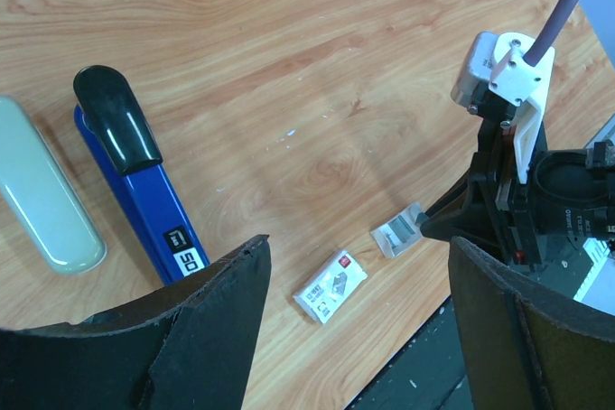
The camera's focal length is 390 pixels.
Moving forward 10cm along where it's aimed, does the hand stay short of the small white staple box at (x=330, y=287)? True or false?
false
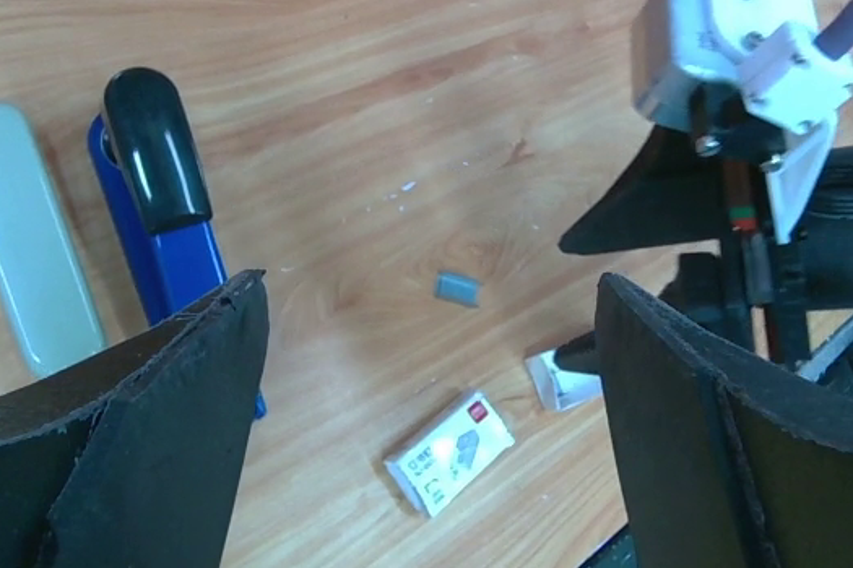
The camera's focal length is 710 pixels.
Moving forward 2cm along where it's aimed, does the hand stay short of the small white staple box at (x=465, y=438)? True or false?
true
